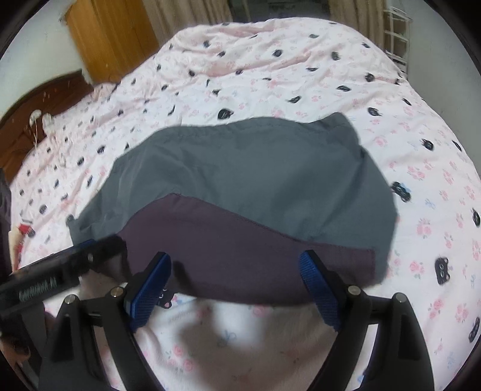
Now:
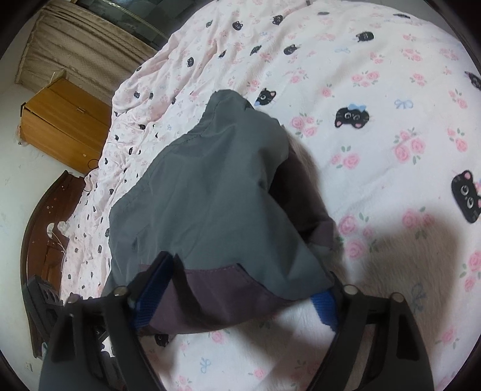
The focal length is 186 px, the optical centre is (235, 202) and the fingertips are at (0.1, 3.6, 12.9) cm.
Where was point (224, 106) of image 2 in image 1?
[343, 129]
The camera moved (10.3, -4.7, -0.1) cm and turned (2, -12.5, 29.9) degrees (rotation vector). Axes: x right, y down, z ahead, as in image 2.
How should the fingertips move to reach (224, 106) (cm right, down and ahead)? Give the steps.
In image 1: (343, 129)
Lens distortion: too large to triangulate
Estimated depth ≈ 14.0 cm
Right of the camera ≈ -0.9 cm
Down from the camera ≈ -8.0 cm
Offset = (right, down, depth) - fingertips = (-0.9, -8.0, 14.0) - (0.1, 3.6, 12.9) = (-1.0, -11.6, 1.1) cm
Would the fingertips close on that exact spot? no
